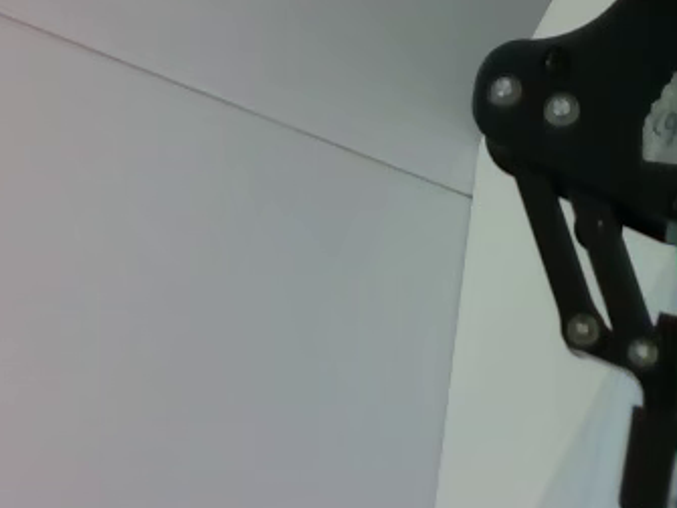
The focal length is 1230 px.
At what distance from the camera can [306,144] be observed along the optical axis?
0.771 metres

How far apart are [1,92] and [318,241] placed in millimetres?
197

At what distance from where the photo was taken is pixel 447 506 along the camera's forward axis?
637mm

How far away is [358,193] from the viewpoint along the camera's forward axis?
30.18 inches

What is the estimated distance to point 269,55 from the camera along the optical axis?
798 millimetres

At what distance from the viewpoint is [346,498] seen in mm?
650

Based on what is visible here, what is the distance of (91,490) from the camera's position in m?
0.608

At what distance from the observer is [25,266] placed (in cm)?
66.3

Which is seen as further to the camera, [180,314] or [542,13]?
[542,13]

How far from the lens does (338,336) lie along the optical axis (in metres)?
0.705

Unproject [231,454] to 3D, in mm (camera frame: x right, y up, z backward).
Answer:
(-55, -103, -642)

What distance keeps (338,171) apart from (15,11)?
21.2 centimetres

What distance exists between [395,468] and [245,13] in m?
0.319

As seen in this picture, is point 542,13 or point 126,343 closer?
point 126,343

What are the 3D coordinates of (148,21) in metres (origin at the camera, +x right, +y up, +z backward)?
(-0.117, 0.145, -0.778)

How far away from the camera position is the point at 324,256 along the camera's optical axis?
0.732 m

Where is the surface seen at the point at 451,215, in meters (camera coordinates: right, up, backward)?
(0.072, 0.025, -0.785)

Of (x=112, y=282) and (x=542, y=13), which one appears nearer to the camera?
(x=112, y=282)

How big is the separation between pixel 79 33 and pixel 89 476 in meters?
0.281

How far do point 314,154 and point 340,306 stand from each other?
10.8 cm

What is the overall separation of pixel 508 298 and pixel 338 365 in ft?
0.364
